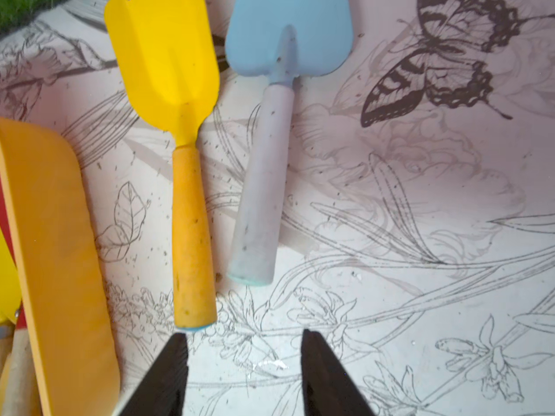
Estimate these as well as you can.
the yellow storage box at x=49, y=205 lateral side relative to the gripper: left
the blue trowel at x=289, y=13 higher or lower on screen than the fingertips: higher
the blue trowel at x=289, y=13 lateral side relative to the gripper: right
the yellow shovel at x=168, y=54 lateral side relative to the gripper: left
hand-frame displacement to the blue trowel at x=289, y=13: right: 0.023 m, up: 0.092 m, forward: 0.126 m
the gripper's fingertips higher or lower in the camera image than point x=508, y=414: higher
